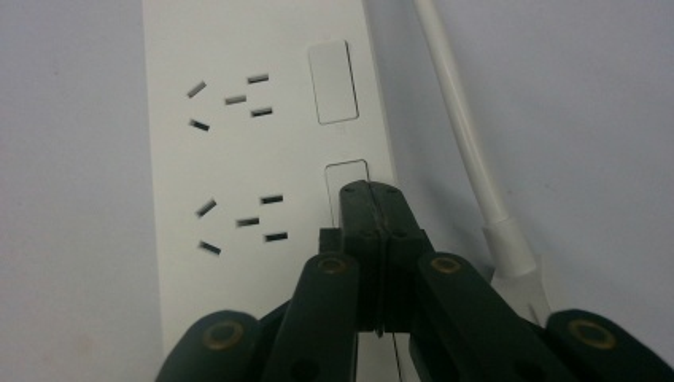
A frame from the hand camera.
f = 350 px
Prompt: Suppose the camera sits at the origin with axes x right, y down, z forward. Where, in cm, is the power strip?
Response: (-2.4, -2.3, 12.1)

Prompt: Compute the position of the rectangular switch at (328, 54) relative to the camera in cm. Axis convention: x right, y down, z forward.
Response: (-0.3, -4.8, 12.1)

